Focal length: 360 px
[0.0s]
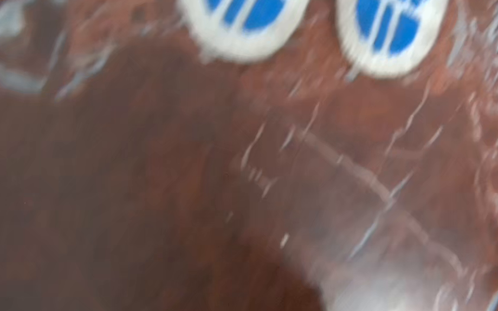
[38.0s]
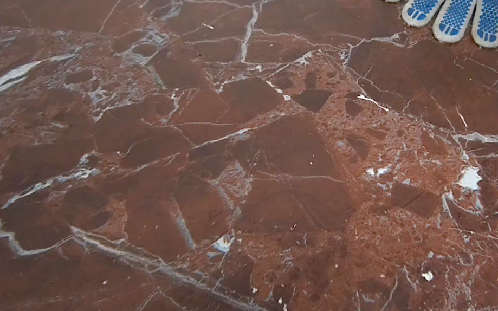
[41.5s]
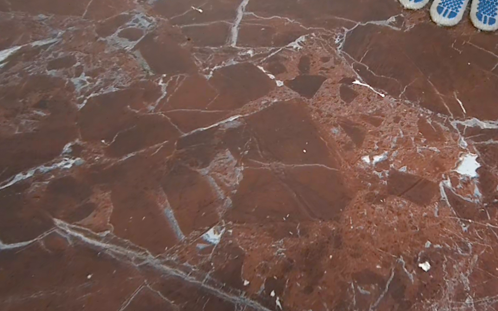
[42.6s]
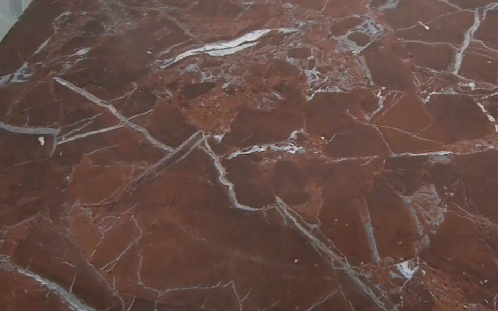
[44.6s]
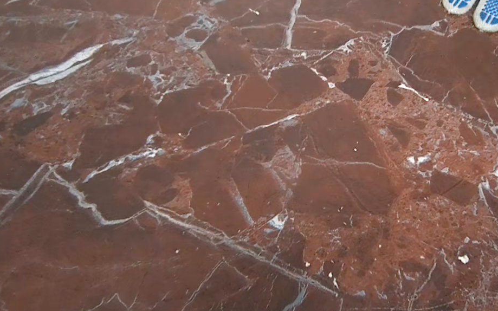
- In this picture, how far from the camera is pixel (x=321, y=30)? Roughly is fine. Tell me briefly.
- It's 33 centimeters away.
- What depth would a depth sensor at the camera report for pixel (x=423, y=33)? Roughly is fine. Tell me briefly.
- Looks like 32 centimeters.
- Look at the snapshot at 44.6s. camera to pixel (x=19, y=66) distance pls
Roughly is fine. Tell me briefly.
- The depth is 35 centimeters.
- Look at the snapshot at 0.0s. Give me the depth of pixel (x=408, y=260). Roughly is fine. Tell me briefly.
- Pixel (x=408, y=260) sits about 10 centimeters away.
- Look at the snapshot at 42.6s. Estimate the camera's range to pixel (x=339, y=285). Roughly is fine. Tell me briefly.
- 21 centimeters or so.
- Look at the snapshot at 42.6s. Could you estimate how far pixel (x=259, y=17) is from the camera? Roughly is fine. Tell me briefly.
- Maybe 34 centimeters.
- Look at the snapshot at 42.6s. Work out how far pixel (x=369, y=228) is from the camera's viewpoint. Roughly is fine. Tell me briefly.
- It's 22 centimeters away.
